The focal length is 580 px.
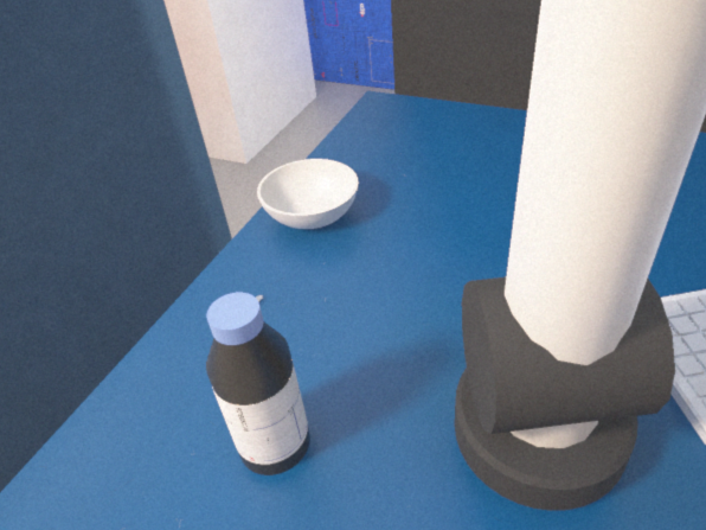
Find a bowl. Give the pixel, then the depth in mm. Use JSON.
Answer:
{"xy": [308, 192], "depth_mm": 663}

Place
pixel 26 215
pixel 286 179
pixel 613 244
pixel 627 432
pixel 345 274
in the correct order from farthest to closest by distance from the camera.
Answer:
pixel 26 215 → pixel 286 179 → pixel 345 274 → pixel 627 432 → pixel 613 244

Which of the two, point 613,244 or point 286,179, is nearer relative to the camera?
point 613,244

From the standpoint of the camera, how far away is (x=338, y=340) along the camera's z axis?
50.2 centimetres

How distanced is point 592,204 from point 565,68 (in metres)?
0.06

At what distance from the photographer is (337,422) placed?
441 millimetres

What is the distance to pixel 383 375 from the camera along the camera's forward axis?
18.49 inches

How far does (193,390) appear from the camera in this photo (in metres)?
0.48

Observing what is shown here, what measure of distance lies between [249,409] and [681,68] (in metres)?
0.29

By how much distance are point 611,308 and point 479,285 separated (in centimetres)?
8.3

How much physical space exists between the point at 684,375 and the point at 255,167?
1.68 metres

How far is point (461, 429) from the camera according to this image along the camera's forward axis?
0.39m

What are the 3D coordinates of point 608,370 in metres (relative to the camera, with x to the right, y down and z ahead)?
(0.140, 0.058, 0.312)

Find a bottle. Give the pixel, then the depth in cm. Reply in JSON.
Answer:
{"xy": [256, 385], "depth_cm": 35.2}

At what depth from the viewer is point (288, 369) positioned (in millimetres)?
368

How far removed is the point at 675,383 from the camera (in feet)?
1.38

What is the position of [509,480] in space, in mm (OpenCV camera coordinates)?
(99, 136, 364)

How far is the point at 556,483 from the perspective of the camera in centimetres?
35.3
